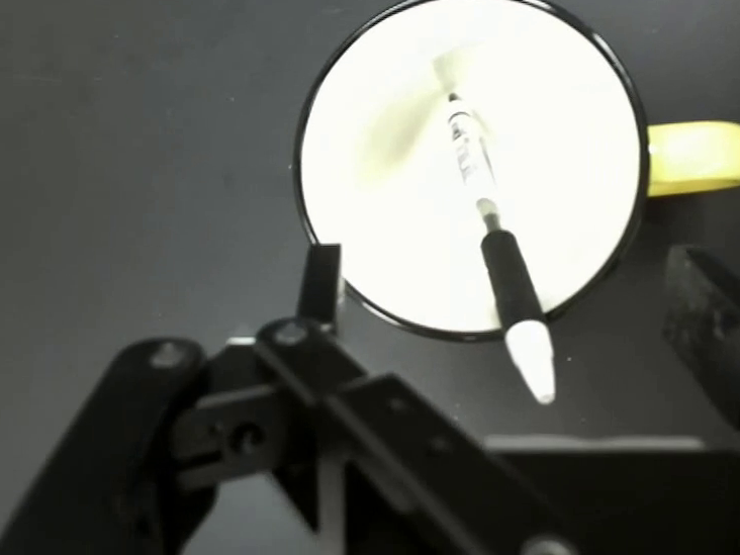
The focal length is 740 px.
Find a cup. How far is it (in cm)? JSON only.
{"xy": [487, 45], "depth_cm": 20.6}
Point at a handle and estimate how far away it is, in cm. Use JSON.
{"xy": [704, 152], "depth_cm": 19.5}
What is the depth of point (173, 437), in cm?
9.7
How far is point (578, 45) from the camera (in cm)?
19.4
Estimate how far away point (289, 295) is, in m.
0.302
